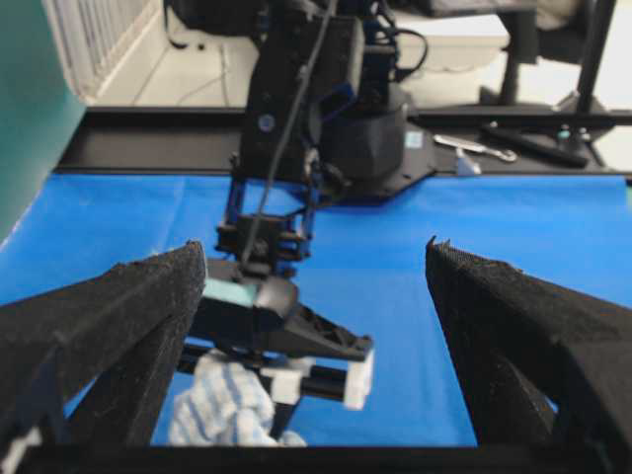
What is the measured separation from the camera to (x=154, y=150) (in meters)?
0.833

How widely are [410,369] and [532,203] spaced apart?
0.953 ft

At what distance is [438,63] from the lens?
1.401 meters

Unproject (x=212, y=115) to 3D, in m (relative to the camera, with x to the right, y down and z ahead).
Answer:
(-0.131, -0.167, 0.894)

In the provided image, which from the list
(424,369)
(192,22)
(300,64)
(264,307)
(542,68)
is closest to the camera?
(264,307)

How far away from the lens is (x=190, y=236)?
66.7cm

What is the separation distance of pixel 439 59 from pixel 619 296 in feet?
3.057

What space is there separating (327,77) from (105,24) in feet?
7.850

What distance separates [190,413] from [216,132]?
57.2cm

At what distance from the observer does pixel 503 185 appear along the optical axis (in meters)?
0.731

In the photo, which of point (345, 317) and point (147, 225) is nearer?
point (345, 317)

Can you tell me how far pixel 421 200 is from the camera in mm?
711

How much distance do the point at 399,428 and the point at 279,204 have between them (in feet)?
1.045

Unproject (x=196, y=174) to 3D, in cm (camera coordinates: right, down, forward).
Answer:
(-13.4, -7.2, 77.3)

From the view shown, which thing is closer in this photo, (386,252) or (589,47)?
(386,252)

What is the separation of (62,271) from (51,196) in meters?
0.154

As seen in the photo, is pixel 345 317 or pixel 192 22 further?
pixel 192 22

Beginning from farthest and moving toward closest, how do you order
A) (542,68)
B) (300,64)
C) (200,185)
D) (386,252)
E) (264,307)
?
(542,68)
(200,185)
(386,252)
(300,64)
(264,307)

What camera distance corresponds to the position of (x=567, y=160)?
78.7 cm

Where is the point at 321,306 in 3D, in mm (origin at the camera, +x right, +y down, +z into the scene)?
(15, 68, 579)

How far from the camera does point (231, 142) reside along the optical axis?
849 millimetres

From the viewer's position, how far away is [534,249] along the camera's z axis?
0.637m

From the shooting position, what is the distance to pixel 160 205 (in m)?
0.717
